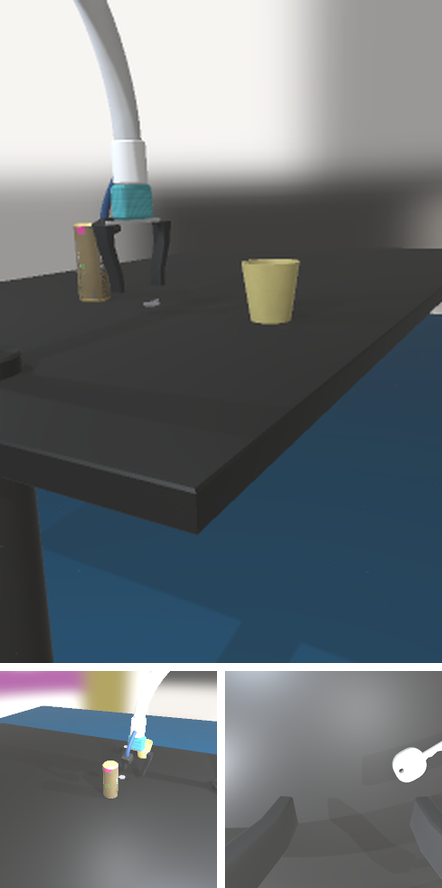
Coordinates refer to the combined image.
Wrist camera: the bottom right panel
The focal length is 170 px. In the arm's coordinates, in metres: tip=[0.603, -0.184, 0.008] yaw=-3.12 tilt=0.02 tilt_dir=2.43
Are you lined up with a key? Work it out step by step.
Key: at (415, 761)
Where the gripper would land: (353, 787)
Gap right in the picture ≈ 0.047 m
Gap up in the picture ≈ 0.023 m
Picture right, in the arm's axes = (cos(yaw), sin(yaw)) = (cos(-3.12), sin(-3.12)) = (-1.000, -0.022)
Picture up, in the arm's axes = (-sin(yaw), cos(yaw)) = (0.022, -1.000)
Move = gap right × picture right + gap up × picture up = 0.047 × (-1.000, -0.022) + 0.023 × (0.022, -1.000) = (-0.046, -0.024) m
New position = tip + move = (0.603, -0.184) + (-0.046, -0.024) = (0.557, -0.208) m
Length of the move = √((-0.046)² + (-0.024)²) = 0.052 m
Lined up (within 0.02 m)? 0.052 ≥ 0.02, so no
